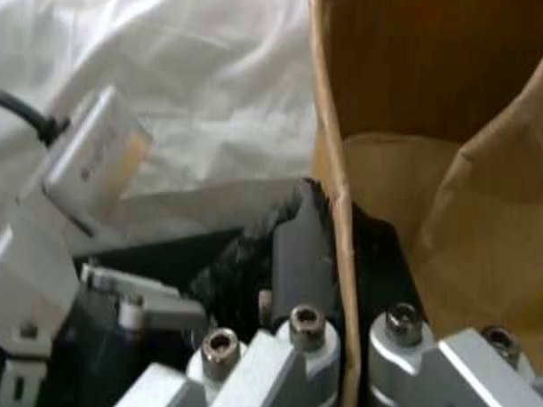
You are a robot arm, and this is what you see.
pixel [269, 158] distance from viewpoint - 14.0 inches.
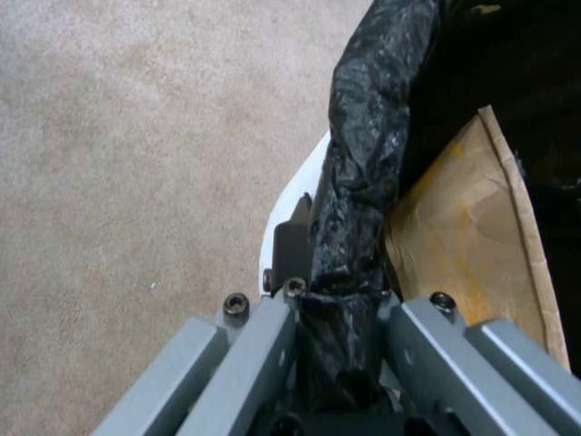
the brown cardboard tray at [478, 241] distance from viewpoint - 5.7 inches.
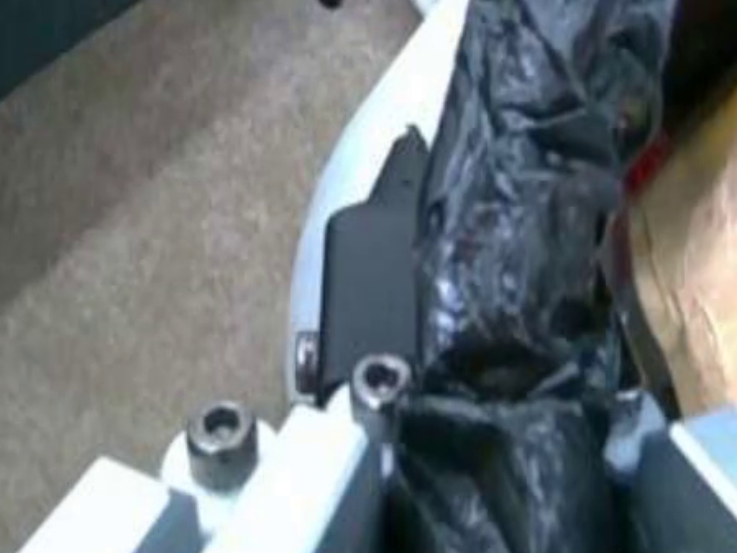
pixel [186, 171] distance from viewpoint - 24.9 inches.
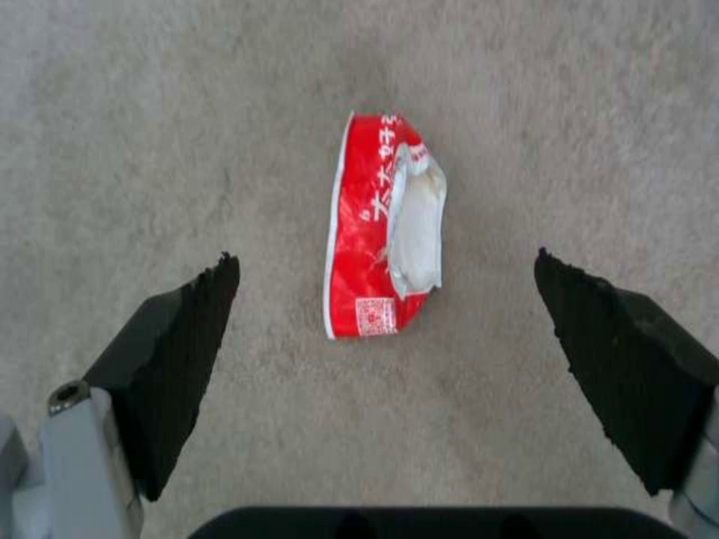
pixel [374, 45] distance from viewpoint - 13.3 inches.
